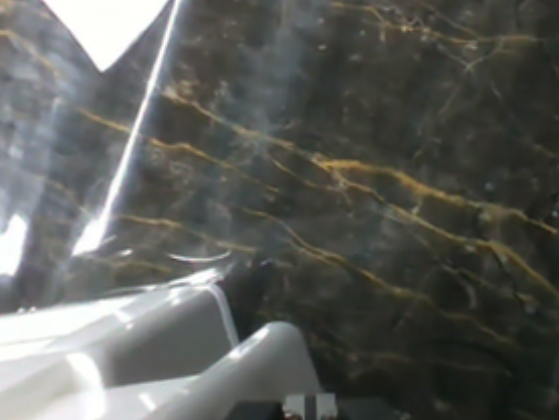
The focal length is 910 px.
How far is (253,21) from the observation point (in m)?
0.40

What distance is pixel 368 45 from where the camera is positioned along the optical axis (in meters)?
0.38

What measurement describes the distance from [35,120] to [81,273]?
78mm

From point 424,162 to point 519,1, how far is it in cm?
7.6

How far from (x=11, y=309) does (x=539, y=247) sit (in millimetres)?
269

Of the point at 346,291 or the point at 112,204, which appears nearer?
the point at 346,291

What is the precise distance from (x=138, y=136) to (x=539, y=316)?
198 mm

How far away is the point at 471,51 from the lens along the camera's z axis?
362mm

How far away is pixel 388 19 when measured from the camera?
373 mm

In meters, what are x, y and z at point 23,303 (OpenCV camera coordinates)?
(-0.129, 0.047, 0.473)

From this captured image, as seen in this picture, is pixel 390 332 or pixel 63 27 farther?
pixel 63 27

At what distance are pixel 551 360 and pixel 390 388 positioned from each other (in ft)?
0.23

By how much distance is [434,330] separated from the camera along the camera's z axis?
0.39 metres

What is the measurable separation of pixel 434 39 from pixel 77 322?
20.1cm

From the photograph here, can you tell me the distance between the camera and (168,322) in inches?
15.11

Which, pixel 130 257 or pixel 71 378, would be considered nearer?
pixel 71 378

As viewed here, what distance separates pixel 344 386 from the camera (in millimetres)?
410

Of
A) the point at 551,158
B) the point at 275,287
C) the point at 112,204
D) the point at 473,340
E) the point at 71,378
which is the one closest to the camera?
the point at 71,378

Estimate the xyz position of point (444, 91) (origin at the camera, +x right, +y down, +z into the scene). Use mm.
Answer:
(68, -48, 369)

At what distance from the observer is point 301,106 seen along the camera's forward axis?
395 mm

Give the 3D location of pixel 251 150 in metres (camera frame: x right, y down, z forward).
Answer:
(-0.013, -0.027, 0.408)

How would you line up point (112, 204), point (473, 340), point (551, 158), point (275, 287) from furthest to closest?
point (112, 204) > point (275, 287) > point (473, 340) > point (551, 158)

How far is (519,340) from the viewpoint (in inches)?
14.75
